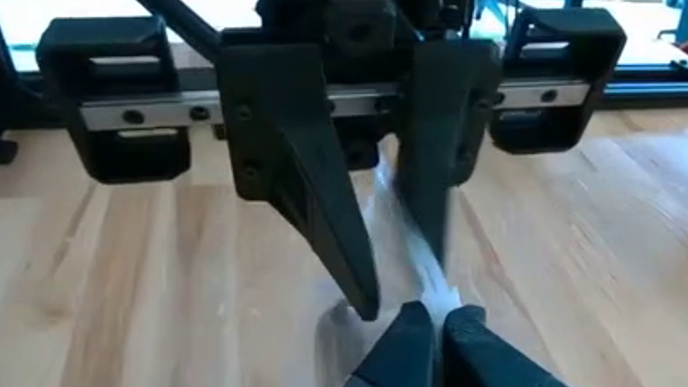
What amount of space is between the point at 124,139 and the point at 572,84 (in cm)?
15.7

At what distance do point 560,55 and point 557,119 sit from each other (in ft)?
0.089

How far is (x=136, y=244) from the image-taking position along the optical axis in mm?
371

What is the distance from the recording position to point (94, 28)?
174 millimetres

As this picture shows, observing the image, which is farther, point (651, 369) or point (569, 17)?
point (651, 369)

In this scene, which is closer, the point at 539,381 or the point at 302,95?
the point at 539,381

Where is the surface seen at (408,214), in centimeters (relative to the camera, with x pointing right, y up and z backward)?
(1.7, -0.6, -14.5)

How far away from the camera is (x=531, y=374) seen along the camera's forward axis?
0.073 metres

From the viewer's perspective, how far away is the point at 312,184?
5.78 inches

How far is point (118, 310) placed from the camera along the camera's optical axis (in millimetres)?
324

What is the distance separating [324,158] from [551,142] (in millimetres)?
105

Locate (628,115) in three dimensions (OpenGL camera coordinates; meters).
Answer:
(0.290, 0.079, -0.549)

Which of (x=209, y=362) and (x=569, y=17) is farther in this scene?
(x=209, y=362)

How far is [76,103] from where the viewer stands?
175 millimetres

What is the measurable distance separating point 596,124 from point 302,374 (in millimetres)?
395

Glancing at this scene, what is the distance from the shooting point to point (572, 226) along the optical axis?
1.308ft

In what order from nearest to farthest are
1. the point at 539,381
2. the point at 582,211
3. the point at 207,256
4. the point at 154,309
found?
the point at 539,381, the point at 154,309, the point at 207,256, the point at 582,211

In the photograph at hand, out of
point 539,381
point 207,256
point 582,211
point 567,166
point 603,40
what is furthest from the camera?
point 567,166

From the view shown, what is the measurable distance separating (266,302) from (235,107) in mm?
192

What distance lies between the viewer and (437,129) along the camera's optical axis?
163 mm

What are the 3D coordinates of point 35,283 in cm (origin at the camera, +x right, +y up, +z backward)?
(-18.3, -5.4, -33.9)

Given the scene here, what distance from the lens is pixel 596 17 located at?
0.603 feet

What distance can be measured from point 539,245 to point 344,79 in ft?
0.825
